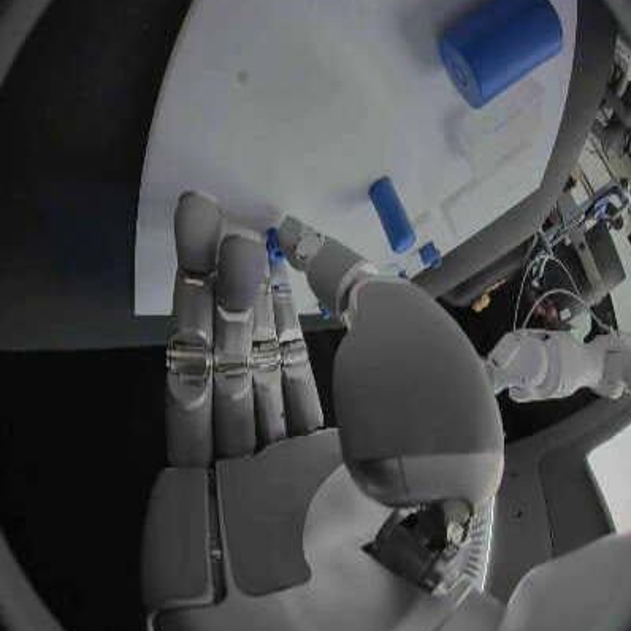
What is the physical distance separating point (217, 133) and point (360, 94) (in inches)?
2.76

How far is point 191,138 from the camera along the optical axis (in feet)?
0.235

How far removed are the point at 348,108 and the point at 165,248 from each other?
12.9cm

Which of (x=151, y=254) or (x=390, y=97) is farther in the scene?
(x=151, y=254)

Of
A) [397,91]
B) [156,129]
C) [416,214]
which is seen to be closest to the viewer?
[156,129]

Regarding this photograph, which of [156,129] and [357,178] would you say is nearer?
[156,129]

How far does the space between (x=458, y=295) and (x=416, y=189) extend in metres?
1.408

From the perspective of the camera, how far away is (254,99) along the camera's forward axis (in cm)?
6.8

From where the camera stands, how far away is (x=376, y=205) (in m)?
0.127

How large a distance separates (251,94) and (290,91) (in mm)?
17

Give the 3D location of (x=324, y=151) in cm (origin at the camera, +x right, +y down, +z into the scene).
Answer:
(0.4, -7.3, 10.4)

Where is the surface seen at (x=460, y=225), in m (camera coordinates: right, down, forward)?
(0.196, -0.097, 0.237)

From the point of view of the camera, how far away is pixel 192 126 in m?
0.068

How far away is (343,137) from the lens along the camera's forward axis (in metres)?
0.100

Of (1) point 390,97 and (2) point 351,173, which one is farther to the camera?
(2) point 351,173

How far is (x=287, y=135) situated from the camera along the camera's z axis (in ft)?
0.292

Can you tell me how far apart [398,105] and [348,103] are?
0.032 m

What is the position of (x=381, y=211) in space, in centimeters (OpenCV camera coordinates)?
(4.1, -5.2, 12.3)

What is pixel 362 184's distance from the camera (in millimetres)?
135

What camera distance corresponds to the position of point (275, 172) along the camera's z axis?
10.4 cm

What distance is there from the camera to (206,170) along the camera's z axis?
0.087m

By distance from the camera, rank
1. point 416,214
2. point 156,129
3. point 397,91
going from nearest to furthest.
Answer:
point 156,129, point 397,91, point 416,214
